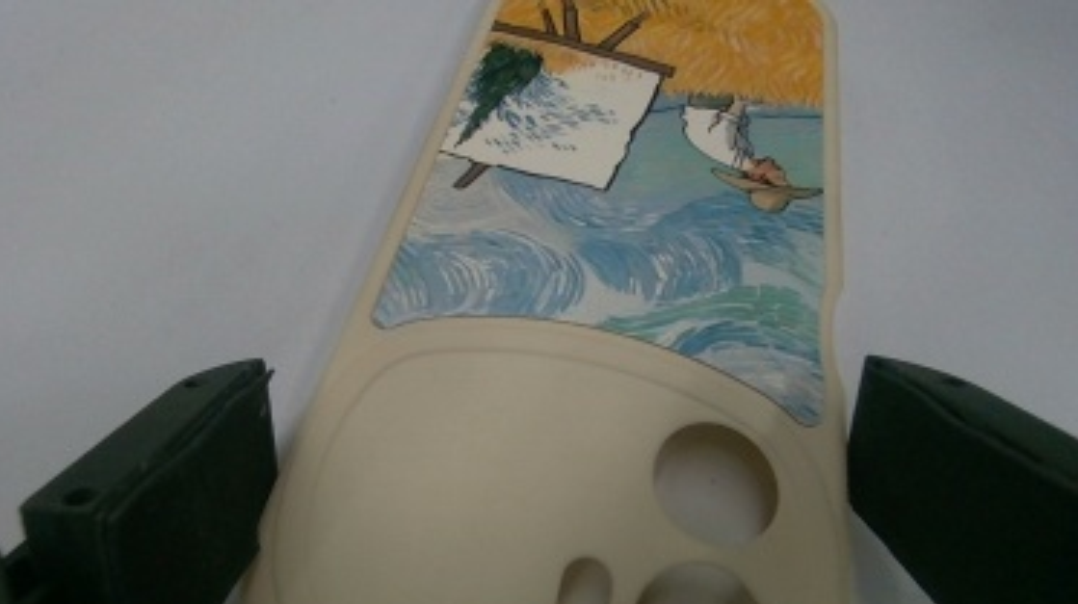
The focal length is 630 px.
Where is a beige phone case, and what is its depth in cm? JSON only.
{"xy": [553, 527], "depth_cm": 8.7}
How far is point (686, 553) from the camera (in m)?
0.09
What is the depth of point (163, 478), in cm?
6.2
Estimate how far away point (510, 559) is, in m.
0.09
